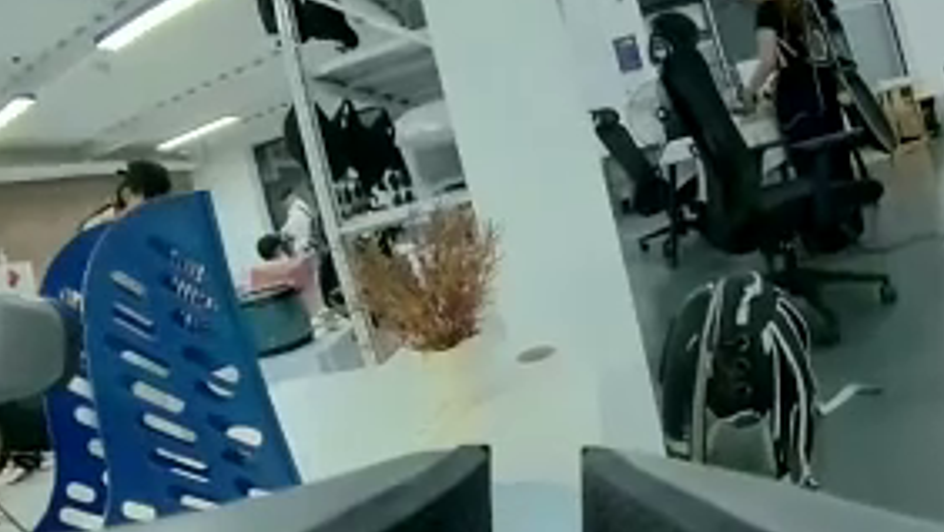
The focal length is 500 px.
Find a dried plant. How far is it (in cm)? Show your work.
Pixel: (423, 292)
Edge pixels: (366, 311), (496, 259)
Apparent size = sqrt((496 - 366)^2 + (311 - 259)^2) = 140 px
Actual size ≈ 17.6 cm
Depth = focal length * actual size / apparent size = 500 * 17.6 / 140 = 62.9 cm
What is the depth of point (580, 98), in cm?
92.4
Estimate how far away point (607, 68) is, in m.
5.899
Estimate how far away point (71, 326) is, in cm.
24.9
